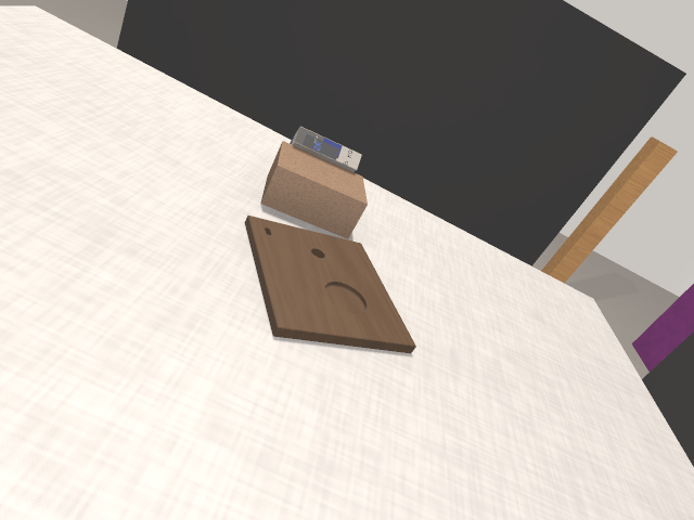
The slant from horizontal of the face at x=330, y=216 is 90 deg.
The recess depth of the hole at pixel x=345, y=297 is 0.3 centimetres.
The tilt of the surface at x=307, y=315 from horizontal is 0 deg.
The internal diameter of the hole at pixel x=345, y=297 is 3.6 centimetres.
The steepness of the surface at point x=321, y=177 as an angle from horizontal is 0 deg.
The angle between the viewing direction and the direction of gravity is 63 deg.
